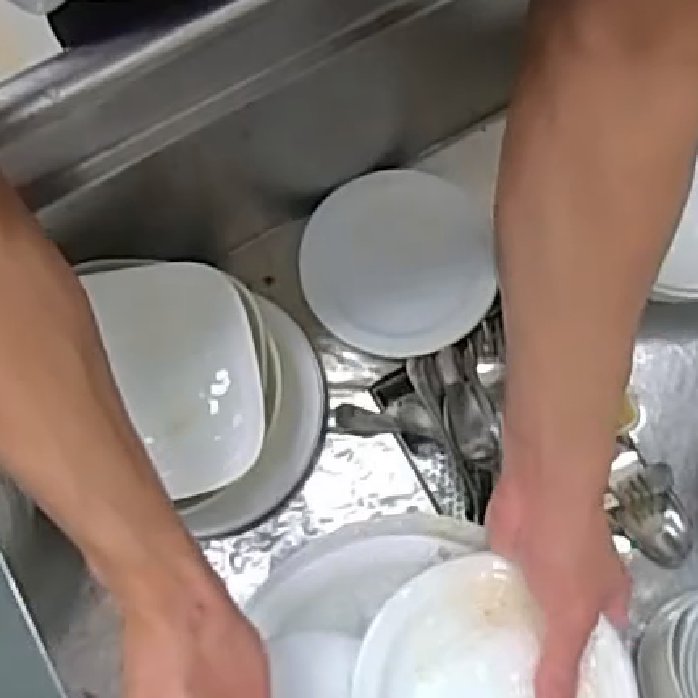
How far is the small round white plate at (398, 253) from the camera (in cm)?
72.9
